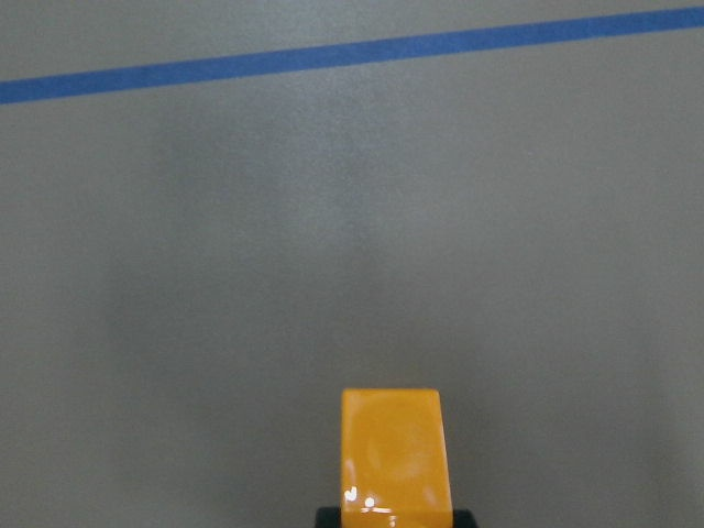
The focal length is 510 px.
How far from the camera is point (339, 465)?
0.178 meters

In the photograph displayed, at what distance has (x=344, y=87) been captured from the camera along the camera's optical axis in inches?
8.19

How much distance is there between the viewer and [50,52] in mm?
208

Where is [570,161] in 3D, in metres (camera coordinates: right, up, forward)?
(0.087, 0.041, 0.204)

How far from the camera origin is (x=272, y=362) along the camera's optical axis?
185mm

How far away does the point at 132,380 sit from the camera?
18.2 centimetres

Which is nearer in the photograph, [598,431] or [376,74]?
[598,431]

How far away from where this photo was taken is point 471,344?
18.8 cm

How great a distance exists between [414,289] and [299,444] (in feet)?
0.228

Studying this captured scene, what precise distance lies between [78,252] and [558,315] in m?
0.182

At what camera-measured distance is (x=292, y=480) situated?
0.580 feet

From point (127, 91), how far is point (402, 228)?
124 mm

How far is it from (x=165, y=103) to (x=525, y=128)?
14.5 centimetres

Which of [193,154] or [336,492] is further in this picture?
[193,154]

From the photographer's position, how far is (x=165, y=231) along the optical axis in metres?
0.194

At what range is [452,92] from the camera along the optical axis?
209 millimetres

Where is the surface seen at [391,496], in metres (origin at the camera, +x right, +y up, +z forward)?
(0.010, -0.065, 0.142)

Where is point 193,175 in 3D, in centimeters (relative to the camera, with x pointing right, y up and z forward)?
(-6.3, 3.4, 19.8)

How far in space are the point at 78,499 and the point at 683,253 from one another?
23.9 centimetres

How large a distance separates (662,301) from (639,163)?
56 millimetres

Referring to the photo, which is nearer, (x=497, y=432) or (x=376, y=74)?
(x=497, y=432)
